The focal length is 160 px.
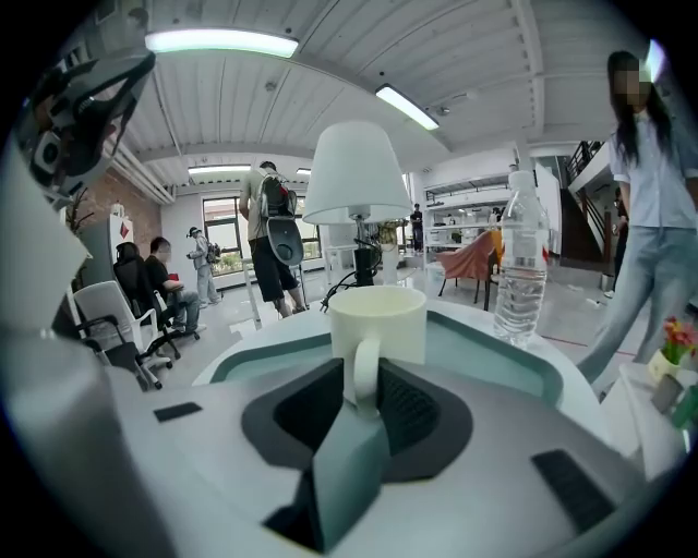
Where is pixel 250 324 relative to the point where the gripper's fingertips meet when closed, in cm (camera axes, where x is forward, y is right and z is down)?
(181.9, -137.7, 56.6)

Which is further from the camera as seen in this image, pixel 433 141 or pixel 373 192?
pixel 433 141

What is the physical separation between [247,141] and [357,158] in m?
3.572

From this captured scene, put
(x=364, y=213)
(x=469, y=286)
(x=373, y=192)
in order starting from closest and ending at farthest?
(x=373, y=192)
(x=364, y=213)
(x=469, y=286)

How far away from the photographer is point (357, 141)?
21.4 centimetres

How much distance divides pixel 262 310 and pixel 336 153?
269.9 cm

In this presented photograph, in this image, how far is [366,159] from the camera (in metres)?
0.215

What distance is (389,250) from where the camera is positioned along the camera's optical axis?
2.310 m

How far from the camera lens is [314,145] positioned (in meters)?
2.779

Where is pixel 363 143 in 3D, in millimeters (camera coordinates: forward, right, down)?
(215, 14, -210)

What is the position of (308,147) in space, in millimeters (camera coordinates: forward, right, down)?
(2825, -968, -2701)

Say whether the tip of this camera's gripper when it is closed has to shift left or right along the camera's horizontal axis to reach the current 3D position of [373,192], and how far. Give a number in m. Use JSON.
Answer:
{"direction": "right", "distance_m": 0.033}

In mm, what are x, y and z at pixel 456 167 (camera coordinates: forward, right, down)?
(6675, 5183, -5642)

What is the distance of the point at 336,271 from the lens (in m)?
4.197

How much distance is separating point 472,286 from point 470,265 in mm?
932

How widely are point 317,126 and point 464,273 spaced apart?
3.258m

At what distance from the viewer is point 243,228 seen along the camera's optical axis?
4217 millimetres

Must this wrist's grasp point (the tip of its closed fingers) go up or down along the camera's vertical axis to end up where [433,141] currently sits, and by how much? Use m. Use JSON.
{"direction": "up", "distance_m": 2.897}

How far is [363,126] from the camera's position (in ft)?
0.708

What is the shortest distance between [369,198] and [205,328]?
2686 millimetres

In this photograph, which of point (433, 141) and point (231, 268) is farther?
point (231, 268)

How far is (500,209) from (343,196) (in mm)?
4580

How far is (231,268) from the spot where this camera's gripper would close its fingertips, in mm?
5513

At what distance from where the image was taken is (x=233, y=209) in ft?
13.003

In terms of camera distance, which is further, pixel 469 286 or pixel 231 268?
pixel 231 268

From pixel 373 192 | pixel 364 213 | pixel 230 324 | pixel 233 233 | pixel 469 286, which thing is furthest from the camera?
pixel 233 233

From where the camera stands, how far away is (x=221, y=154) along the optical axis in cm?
202.6
